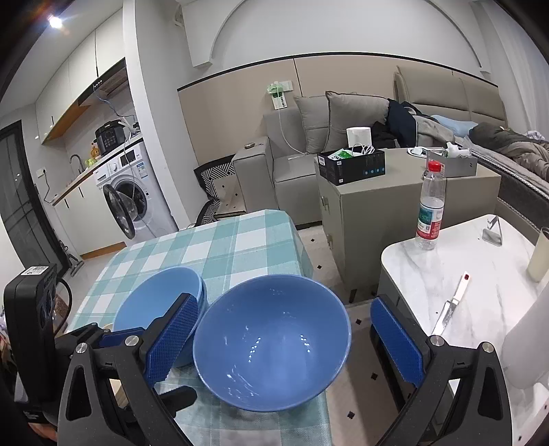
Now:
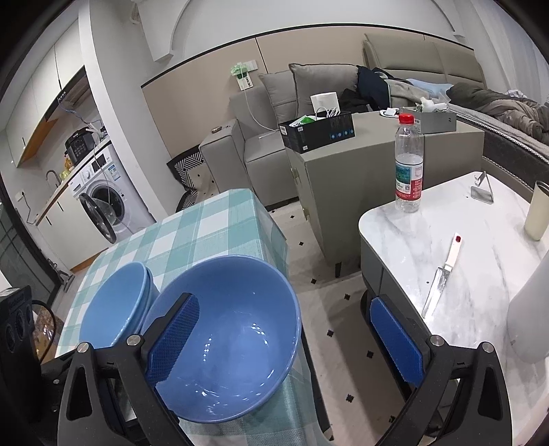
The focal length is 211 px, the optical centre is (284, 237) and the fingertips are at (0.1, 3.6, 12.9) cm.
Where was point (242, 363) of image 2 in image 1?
[283, 367]
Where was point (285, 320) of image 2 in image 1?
[334, 334]
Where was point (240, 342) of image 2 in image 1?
[283, 349]
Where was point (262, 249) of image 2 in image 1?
[300, 271]
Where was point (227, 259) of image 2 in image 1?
[282, 277]
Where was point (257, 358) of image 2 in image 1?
[299, 364]
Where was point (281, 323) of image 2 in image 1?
[329, 337]
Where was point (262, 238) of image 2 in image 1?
[298, 260]
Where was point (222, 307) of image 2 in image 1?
[271, 318]
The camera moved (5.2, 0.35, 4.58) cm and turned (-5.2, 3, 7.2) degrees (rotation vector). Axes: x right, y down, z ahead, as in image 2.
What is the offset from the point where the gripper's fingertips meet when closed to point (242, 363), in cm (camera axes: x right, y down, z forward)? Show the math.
Match in image 1: (283, 367)
Lens distortion: too large to triangulate
Depth by eye ≈ 19.1 cm
Right of the camera ≈ -4.5 cm
Down from the camera ≈ 13.4 cm
From the fingertips = (right, down, depth) − fingertips = (-4.5, 13.4, 19.1) − (0.1, 3.6, 12.9) = (-4.6, 9.8, 6.2) cm
Between the fingers? no
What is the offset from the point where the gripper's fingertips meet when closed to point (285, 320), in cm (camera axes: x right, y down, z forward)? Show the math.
Match in image 1: (334, 334)
Lens distortion: too large to triangulate
Depth by eye ≈ 17.6 cm
Right of the camera ≈ 0.1 cm
Down from the camera ≈ 7.3 cm
From the fingertips = (right, down, depth) − fingertips = (0.1, 7.3, 17.6) − (0.1, 3.6, 12.9) = (0.0, 3.7, 4.7) cm
Between the fingers? no
